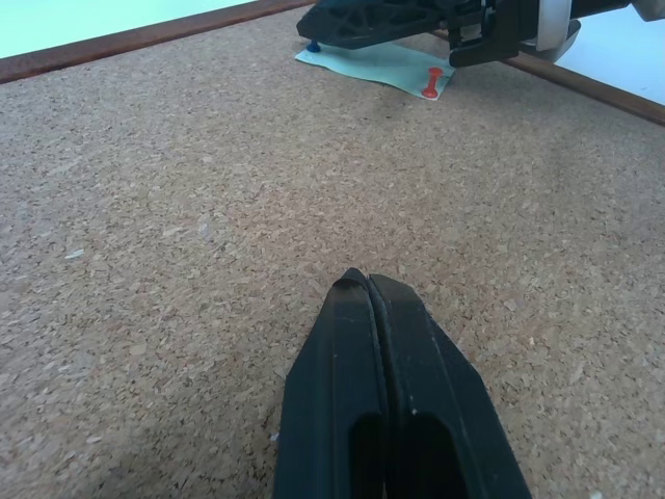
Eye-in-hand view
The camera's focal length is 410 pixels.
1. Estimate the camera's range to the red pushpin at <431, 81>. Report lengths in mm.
roughly 195 millimetres
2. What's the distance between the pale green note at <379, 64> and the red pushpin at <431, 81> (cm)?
roughly 3.1 centimetres
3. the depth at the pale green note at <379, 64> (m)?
roughly 0.209 metres
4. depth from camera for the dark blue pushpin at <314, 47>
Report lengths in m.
roughly 0.212 metres
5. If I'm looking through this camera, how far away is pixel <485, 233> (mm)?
roughly 132 millimetres
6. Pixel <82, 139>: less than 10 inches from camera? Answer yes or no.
yes
